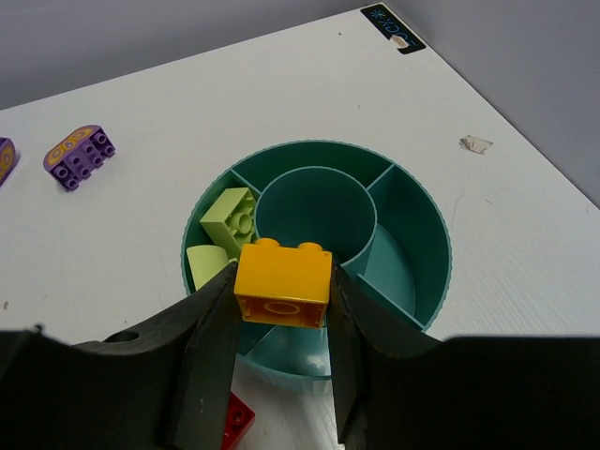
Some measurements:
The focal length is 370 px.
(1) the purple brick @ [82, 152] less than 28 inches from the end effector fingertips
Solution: Yes
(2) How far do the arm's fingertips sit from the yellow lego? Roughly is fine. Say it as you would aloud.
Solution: One inch
